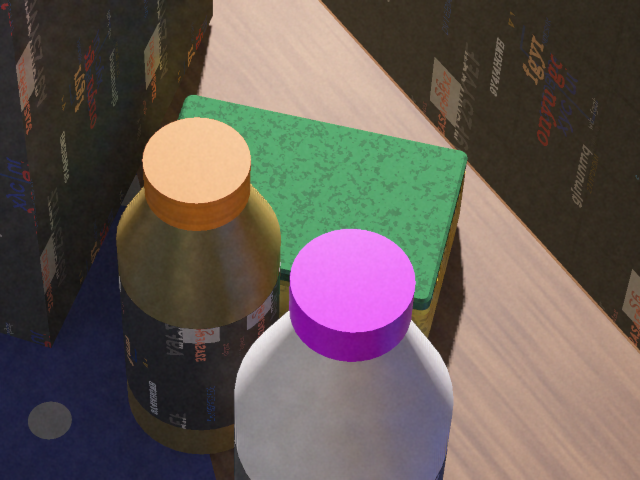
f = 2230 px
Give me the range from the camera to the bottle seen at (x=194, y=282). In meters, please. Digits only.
0.632
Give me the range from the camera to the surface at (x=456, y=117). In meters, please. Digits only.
1.192
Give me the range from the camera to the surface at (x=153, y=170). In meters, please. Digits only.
0.617
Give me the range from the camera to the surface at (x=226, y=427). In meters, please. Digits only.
0.694
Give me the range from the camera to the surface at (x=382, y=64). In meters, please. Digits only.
1.240
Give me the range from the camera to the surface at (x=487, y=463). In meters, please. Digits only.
0.708
